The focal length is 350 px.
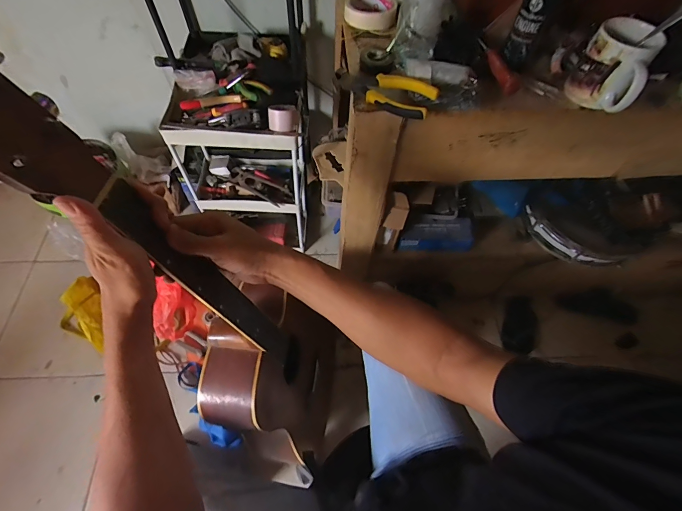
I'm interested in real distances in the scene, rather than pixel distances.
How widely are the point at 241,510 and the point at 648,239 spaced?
1.030 meters

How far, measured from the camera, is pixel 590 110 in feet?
1.767

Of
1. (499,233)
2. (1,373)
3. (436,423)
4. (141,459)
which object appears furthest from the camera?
(1,373)

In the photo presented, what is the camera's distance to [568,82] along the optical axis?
21.36 inches

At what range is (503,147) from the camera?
607 mm

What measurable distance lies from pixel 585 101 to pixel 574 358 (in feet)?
2.958

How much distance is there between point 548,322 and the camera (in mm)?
1134

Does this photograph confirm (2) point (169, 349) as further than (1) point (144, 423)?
Yes

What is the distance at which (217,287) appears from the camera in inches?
17.78

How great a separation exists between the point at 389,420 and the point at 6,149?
0.588 meters

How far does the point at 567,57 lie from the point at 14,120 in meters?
0.709

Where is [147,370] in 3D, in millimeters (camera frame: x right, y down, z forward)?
(-187, 111, 328)

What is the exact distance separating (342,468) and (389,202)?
51.2 cm

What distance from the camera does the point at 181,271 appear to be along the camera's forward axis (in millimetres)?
383

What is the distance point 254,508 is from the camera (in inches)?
19.35

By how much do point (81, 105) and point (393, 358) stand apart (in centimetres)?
131.6

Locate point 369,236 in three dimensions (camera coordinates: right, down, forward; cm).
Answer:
(6.5, -4.4, 81.8)

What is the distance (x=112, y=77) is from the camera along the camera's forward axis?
1.040 meters

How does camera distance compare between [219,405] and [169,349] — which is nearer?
[219,405]

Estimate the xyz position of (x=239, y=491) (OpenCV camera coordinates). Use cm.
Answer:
(-15.0, 34.7, 50.3)

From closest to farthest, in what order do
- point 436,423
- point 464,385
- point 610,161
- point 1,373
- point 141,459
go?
point 141,459, point 464,385, point 436,423, point 610,161, point 1,373

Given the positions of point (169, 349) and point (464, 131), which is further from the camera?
point (169, 349)

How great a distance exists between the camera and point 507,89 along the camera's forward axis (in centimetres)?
53.2
